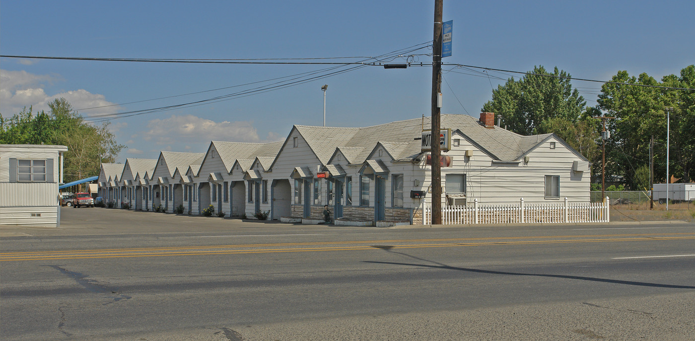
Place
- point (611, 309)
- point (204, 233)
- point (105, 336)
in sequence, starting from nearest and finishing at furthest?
point (105, 336) → point (611, 309) → point (204, 233)

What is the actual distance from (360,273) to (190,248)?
531cm

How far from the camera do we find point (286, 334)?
20.3ft

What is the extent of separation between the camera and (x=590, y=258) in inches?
488

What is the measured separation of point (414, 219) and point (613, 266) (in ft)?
47.5

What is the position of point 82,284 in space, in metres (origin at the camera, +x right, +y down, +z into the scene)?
(-4.23, 1.82, 8.89)

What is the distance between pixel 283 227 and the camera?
25.8 metres

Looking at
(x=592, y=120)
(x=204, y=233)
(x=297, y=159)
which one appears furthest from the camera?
(x=592, y=120)

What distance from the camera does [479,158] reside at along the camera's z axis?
27.4 metres

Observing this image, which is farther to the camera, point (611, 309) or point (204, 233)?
point (204, 233)

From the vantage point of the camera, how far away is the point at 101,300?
7.78m

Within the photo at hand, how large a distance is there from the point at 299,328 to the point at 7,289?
4994mm

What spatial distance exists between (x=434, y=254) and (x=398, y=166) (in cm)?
1397

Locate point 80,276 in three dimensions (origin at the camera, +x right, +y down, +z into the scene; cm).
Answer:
(-461, 183, 959)

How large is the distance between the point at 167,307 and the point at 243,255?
16.2 ft

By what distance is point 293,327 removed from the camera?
6.50m

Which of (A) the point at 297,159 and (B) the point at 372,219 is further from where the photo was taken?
(A) the point at 297,159

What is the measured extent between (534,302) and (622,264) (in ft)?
15.2

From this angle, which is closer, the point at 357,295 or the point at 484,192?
the point at 357,295

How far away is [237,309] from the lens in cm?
734

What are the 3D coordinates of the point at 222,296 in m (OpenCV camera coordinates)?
(-1.83, 1.84, 8.15)

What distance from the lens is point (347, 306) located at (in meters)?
7.54

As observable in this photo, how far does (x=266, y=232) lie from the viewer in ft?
61.3
